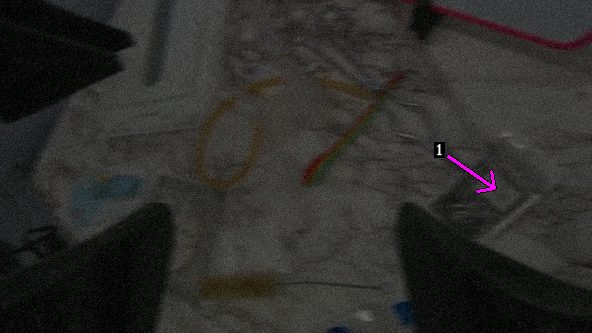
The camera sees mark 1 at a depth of 36 cm.
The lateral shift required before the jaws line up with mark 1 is 16 cm right.
